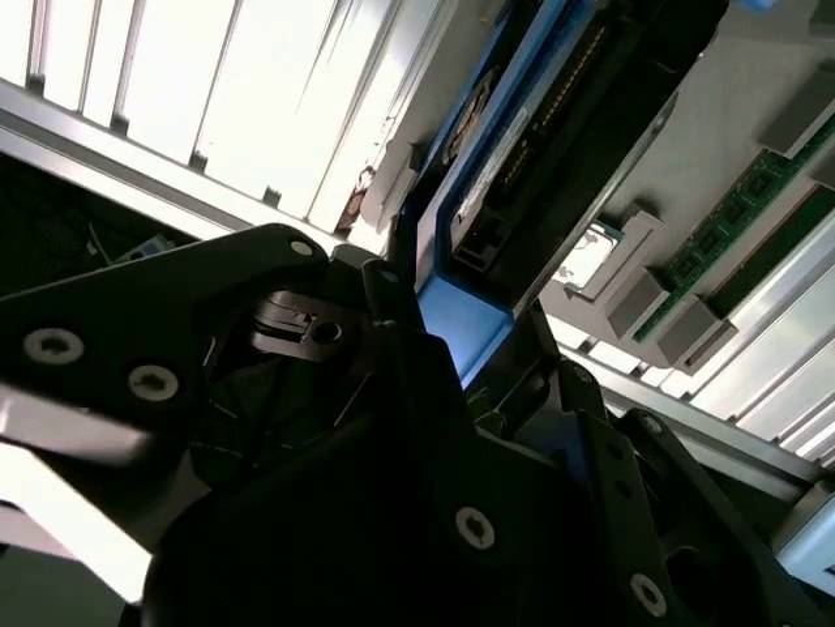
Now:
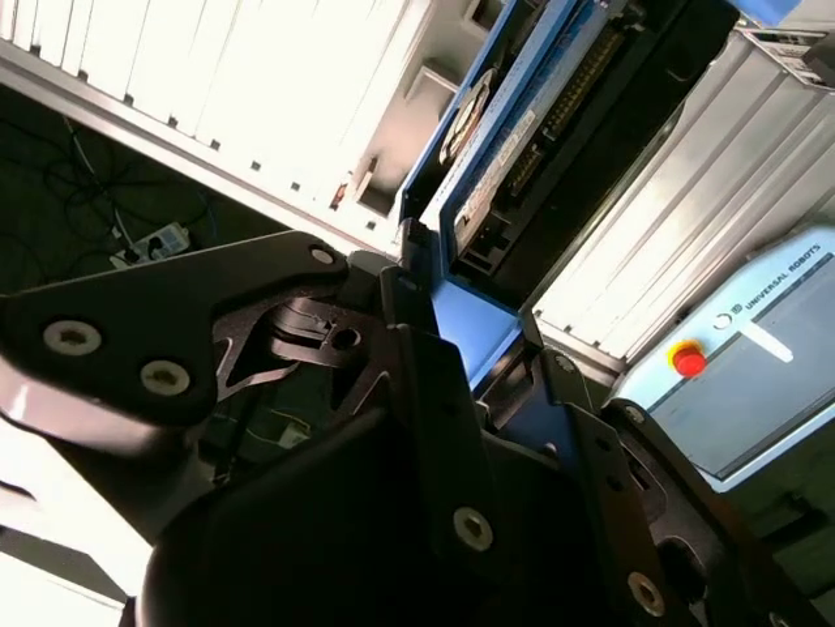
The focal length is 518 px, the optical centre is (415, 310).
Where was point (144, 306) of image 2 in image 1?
on the gripper
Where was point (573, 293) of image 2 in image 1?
[750, 364]
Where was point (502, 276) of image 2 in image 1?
moved
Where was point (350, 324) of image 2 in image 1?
moved
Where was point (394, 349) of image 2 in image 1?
on the gripper
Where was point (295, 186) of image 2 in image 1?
[272, 197]
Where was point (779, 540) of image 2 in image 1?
out of view
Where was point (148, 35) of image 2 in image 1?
out of view
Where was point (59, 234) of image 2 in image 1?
[27, 252]
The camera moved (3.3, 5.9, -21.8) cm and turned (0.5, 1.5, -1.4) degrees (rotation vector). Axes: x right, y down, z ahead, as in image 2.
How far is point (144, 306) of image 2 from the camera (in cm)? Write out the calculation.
Match in image 1: it moves with the camera, so can't triangulate
Depth by eye ≈ 7.5 cm
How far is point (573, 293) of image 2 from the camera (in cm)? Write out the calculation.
Match in image 1: (750, 364)
Lens distortion: small
Without the rotation = (750, 364) rotated by (-0.5, -1.5, 1.4) degrees = (730, 376)
Parallax in x = 730 − 573 = 157 px
Pixels from centre = 730 − 415 = 315 px
Depth = (focal length × move right − pixels from centre × move ahead) / parallax = (518 × 3.3 − 315 × (-21.8)) / 157 = (1709.4 − (-6867)) / 157 = 8576.4 / 157 = 54.6 cm
